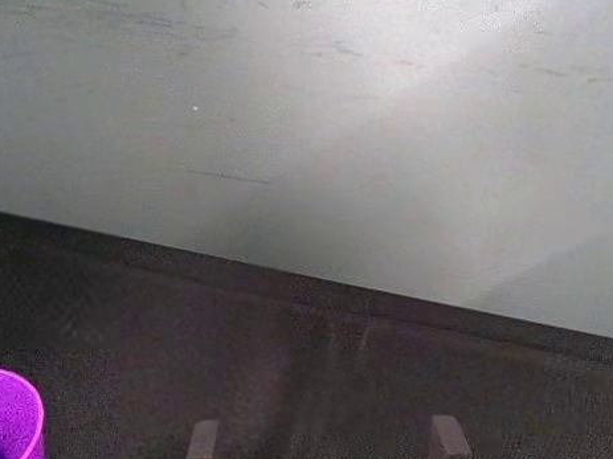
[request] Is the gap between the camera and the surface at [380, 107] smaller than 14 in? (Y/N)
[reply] N
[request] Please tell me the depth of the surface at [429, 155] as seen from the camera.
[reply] 26 in
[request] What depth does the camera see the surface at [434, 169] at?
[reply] 26 in
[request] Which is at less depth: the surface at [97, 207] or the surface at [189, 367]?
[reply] the surface at [189, 367]
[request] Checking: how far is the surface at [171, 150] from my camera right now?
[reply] 29 in
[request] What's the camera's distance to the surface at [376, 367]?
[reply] 13 in
